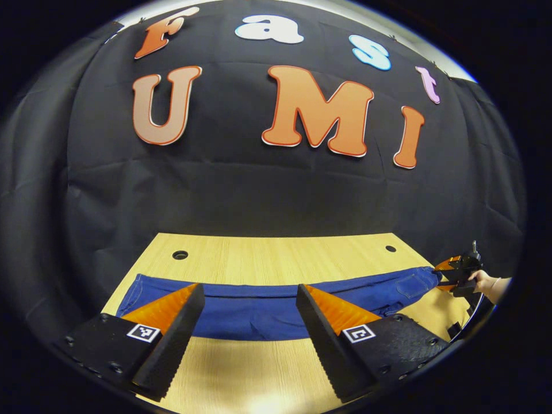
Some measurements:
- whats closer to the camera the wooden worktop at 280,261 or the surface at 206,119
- The surface at 206,119
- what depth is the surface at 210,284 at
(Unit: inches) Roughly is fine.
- 8in
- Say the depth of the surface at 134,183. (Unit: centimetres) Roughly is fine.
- 24cm
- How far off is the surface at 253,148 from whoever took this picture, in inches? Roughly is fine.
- 10in
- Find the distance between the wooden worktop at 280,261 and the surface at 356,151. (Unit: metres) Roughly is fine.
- 0.23m
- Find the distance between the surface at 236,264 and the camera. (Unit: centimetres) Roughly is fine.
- 26cm
